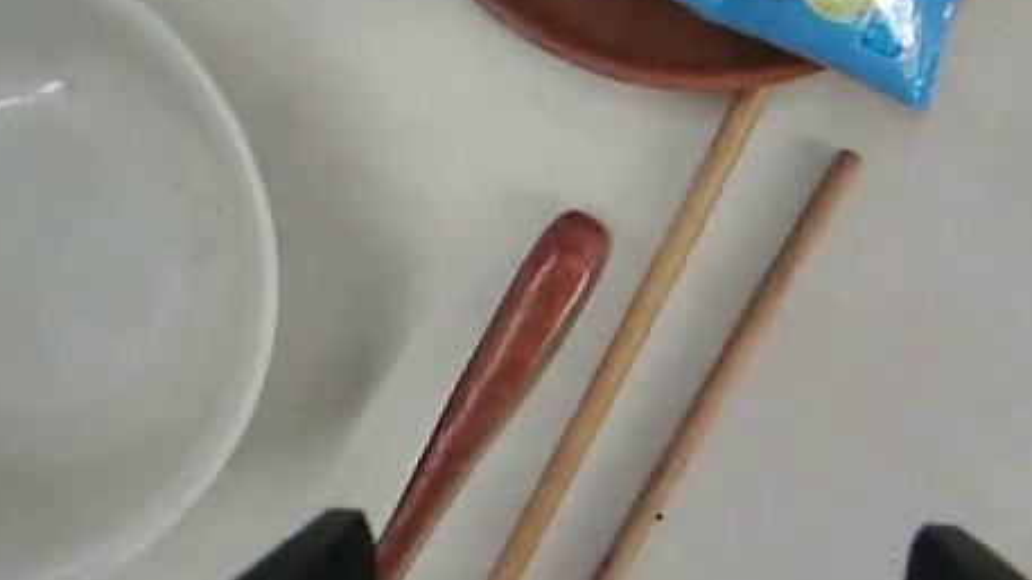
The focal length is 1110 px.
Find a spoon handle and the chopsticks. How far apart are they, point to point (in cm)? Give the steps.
Spoon handle: at (504, 375), depth ≈ 25.2 cm
Chopsticks: at (590, 414), depth ≈ 26.2 cm
Difference across the image ≈ 2.1 cm
Depth difference = 26.2 − 25.2 = 1.0 cm
Straight-line distance = √(difference across the image² + depth difference²) = √(2.1² + 1.0²) = 2.3 cm
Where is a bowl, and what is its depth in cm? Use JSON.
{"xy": [50, 253], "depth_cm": 25.5}
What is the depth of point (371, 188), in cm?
25.9
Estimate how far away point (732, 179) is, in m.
0.26
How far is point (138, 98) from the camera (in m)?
0.24
